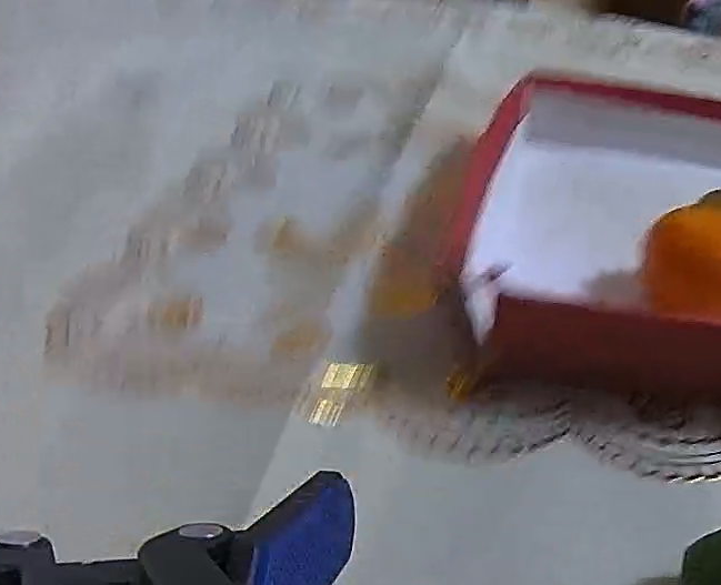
<question>i need the depth for the bench near (x=17, y=258)
No need to be exact.</question>
<answer>11 inches</answer>
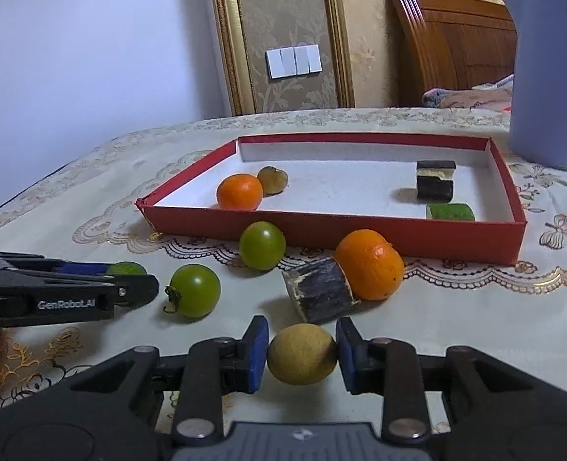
<question>i need the depth for the round yellow-brown fruit near (x=302, y=354)
No need to be exact.</question>
<answer>5 inches</answer>
